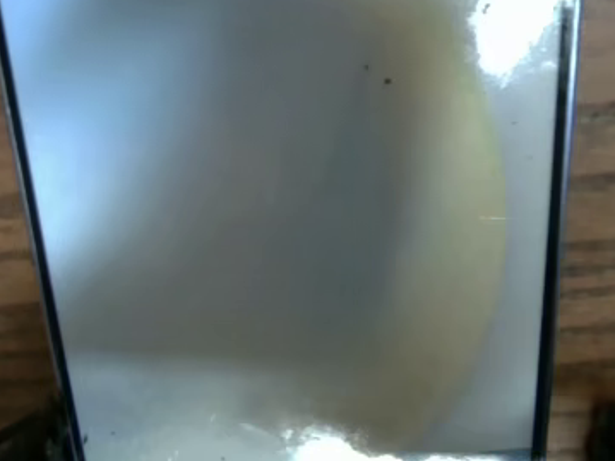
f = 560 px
The approach-axis offset between the TCP and the phone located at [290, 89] is 9 millimetres.
Centering the claw on the phone means moving it 6 millimetres to the left and 57 millimetres up.
